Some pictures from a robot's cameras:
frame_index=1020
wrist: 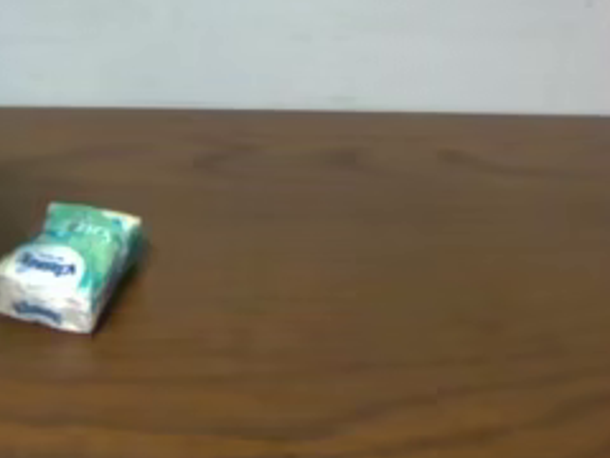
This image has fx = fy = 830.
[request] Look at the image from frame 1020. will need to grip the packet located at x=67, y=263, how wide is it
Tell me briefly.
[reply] 5 centimetres, roughly.
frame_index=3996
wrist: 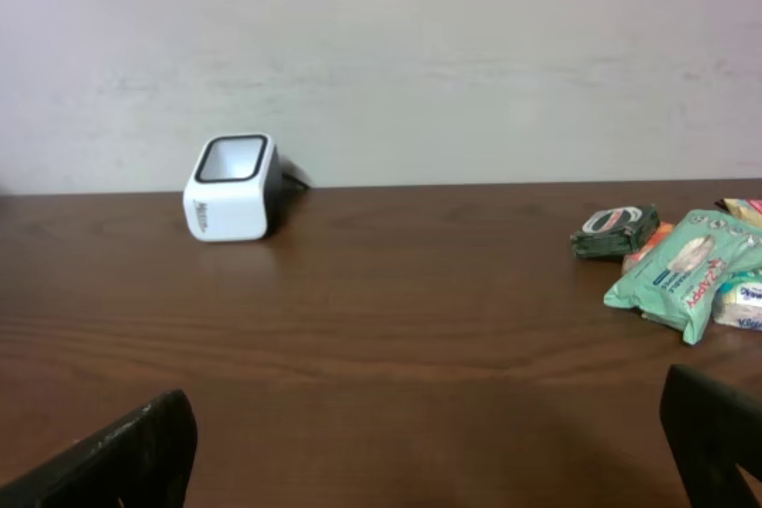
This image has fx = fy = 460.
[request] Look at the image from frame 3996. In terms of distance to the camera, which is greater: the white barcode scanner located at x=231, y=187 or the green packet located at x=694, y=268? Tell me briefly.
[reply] Farther: the white barcode scanner
